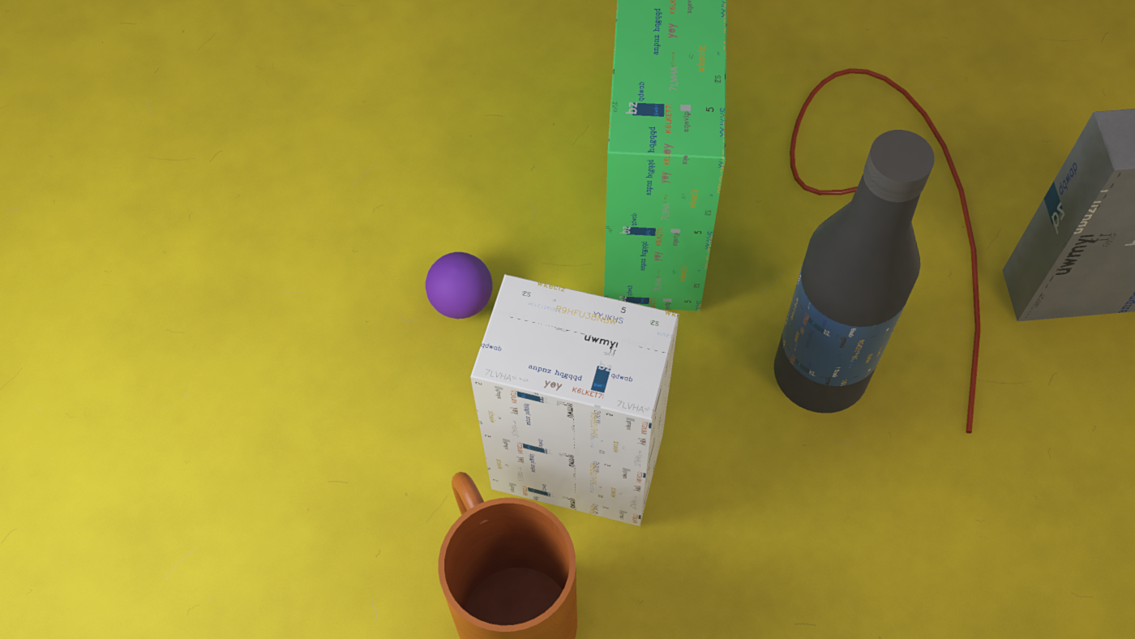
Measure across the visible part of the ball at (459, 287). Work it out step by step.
True size ≈ 4.1 cm
Endpoints: (459, 252), (459, 318)
Apparent size = 318 - 252 = 66 px
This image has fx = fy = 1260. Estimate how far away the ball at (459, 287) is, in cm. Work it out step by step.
Depth = focal length * true size / apparent size = 1260 * 4.1 / 66 = 78.3 cm
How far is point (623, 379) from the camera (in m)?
0.620
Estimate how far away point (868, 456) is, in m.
0.768
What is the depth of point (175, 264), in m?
0.839
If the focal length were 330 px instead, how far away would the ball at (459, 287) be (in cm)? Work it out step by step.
Depth = focal length * true size / apparent size = 330 * 4.1 / 66 = 20.5 cm
